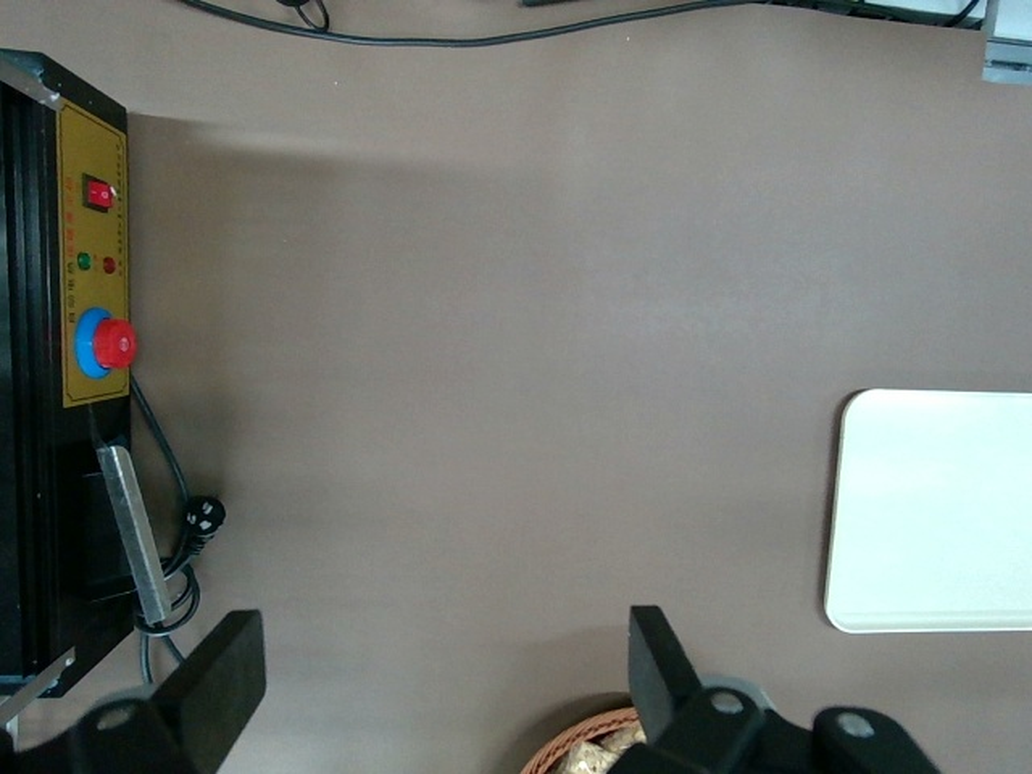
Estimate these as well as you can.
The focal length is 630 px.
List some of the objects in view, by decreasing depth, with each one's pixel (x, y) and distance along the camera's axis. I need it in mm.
- white rectangular tray: [932, 511], 636 mm
- wicker basket: [597, 726], 589 mm

